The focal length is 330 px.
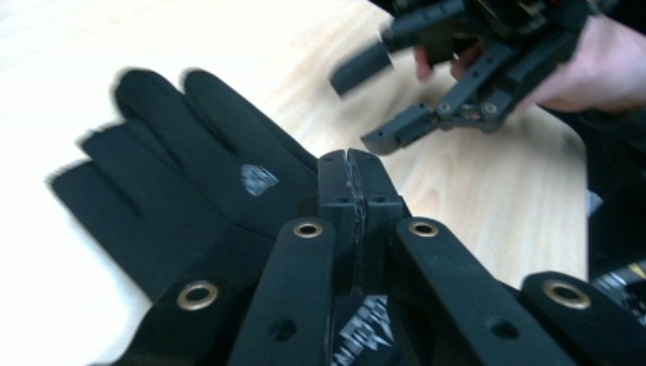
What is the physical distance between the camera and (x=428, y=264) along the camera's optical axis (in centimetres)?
6.5

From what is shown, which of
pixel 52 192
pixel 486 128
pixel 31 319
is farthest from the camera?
pixel 486 128

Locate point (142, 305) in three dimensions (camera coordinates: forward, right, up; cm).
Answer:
(13.9, -7.6, -5.2)

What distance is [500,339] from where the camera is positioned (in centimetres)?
4.8

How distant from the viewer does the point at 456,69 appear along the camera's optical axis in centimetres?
22.9

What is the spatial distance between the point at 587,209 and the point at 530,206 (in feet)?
0.21

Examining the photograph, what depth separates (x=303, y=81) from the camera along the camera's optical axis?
246 millimetres

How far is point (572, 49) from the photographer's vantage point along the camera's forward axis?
0.17 metres

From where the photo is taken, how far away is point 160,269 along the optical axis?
5.57 inches

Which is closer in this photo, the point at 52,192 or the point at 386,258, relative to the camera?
the point at 386,258

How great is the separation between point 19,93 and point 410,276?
0.714 feet

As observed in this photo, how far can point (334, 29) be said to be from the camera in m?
0.30

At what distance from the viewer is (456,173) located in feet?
0.79

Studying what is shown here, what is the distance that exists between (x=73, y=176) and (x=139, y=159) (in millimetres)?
29

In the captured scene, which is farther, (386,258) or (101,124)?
(101,124)

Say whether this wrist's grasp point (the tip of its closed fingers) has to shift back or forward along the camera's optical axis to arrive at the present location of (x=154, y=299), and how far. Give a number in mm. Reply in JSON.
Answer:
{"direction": "forward", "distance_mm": 25}

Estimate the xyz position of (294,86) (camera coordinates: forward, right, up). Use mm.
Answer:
(240, -21, 70)

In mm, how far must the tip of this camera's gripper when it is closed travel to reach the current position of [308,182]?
87

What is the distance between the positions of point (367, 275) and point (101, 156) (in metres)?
0.15

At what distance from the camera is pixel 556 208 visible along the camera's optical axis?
0.26 meters

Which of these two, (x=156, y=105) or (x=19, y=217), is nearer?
(x=19, y=217)

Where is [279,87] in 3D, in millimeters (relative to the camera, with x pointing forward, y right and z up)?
(234, -31, 68)

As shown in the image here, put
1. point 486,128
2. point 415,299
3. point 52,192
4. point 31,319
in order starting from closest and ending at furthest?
1. point 415,299
2. point 31,319
3. point 52,192
4. point 486,128

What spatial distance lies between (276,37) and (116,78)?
0.401 feet

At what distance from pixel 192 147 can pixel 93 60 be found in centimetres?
8.8

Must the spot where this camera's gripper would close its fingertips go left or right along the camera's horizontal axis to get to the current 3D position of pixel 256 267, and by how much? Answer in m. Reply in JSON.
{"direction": "left", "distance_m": 0.043}

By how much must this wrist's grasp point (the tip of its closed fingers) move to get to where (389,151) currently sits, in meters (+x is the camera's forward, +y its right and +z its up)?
(0.083, 0.029, 0.020)
